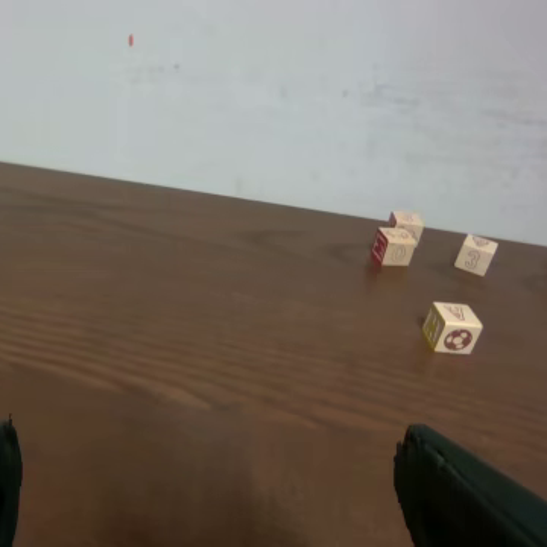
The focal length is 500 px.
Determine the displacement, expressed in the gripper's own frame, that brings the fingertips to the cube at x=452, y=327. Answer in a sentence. The gripper should go 18.7 centimetres right, 13.3 centimetres down and 25.5 centimetres forward.
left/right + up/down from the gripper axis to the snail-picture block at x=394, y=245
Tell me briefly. Shift 18.4 centimetres right and 11.9 centimetres down.
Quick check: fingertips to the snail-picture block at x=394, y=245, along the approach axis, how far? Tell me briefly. 38.9 centimetres forward.
